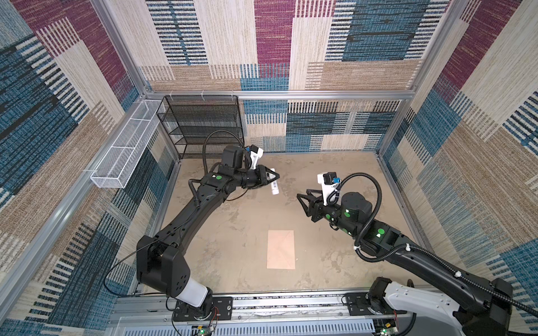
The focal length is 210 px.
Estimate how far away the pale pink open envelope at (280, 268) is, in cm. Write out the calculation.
Endpoints: (266, 268), (295, 269)
True size ~ 11.5 cm
Size in pixels = sqrt((295 - 266)**2 + (269 - 268)**2) = 29 px
Depth = focal length * true size / size in pixels = 210 * 11.5 / 29 = 83.3 cm
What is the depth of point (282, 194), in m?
1.06
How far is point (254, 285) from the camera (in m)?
0.80
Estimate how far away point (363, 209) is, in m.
0.50
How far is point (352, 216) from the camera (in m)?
0.52
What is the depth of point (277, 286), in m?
0.80
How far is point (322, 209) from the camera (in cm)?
61.6
